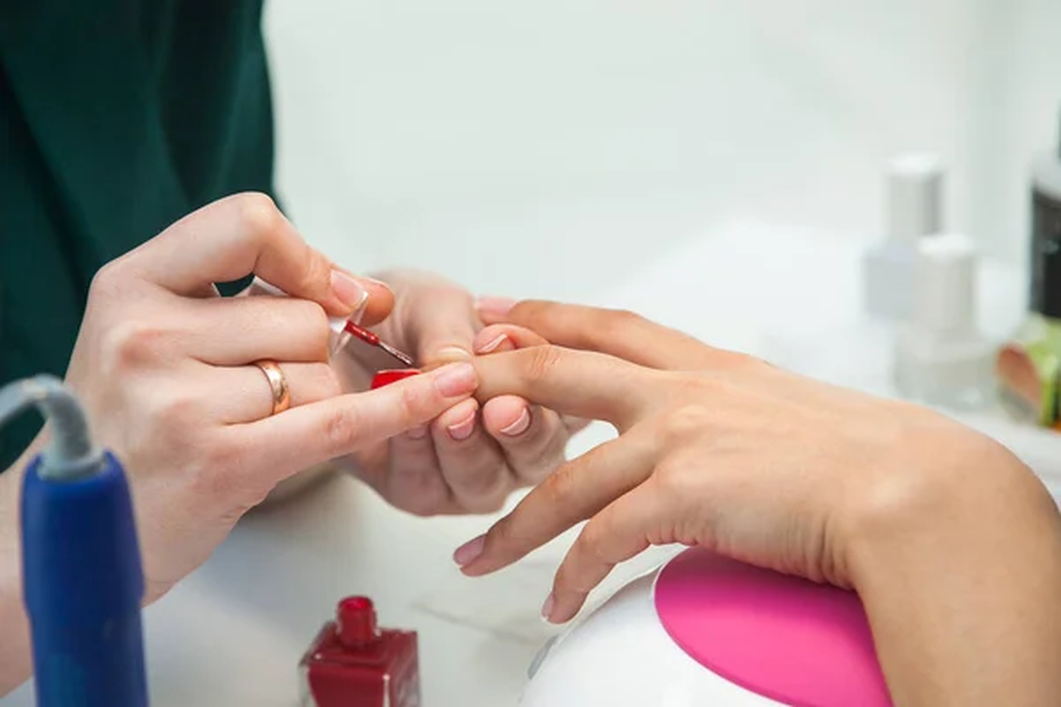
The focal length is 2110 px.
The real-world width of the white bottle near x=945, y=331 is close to 0.03 m.
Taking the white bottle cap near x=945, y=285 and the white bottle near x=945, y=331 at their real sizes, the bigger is the white bottle.
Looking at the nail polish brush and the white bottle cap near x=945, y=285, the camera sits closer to the nail polish brush.
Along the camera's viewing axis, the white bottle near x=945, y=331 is 0.83 m out.
